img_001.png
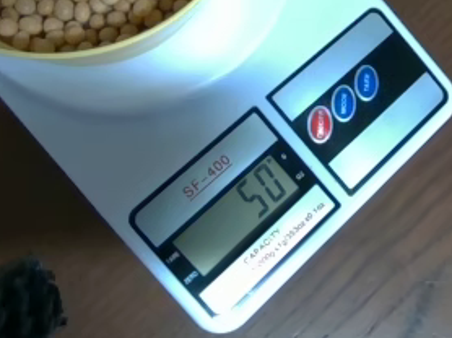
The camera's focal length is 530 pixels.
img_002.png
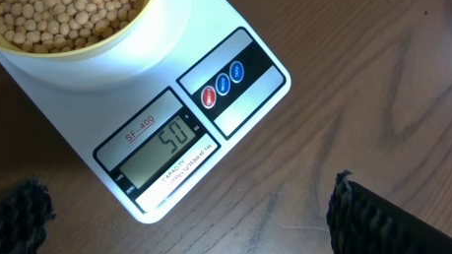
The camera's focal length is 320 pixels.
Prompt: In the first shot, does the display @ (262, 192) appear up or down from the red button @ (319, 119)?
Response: down

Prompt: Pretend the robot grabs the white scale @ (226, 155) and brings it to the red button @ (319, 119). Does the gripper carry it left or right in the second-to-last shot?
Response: right

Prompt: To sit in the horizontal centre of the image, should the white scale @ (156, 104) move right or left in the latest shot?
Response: right

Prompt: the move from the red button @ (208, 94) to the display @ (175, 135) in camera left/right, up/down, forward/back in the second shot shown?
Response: 2.2 centimeters to the left, 2.8 centimeters down, 1.0 centimeters back

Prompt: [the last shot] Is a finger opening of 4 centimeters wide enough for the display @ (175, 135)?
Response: yep

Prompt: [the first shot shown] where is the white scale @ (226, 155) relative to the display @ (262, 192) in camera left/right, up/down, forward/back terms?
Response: 1.4 centimeters to the left, 1.5 centimeters up, 0.1 centimeters back

